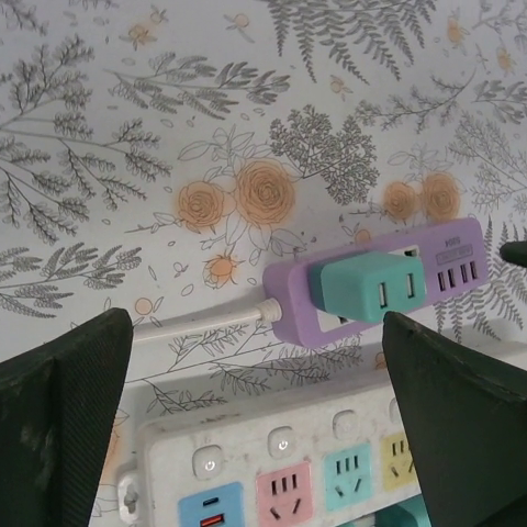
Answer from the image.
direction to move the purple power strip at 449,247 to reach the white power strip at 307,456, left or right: left
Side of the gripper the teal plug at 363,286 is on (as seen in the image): right
